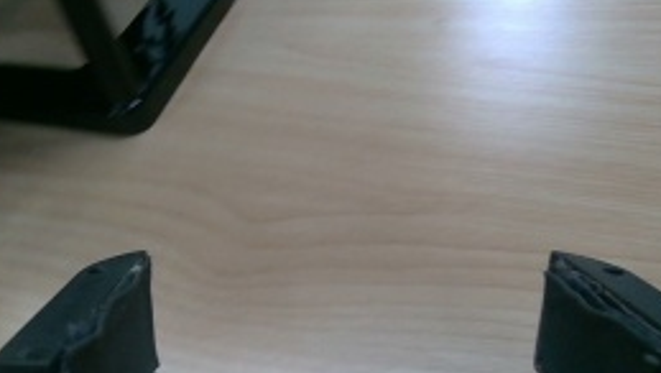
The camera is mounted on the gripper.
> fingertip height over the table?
Around 6.8 centimeters.
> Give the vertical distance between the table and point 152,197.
Around 0.0 centimeters.
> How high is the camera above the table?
Around 16.4 centimeters.
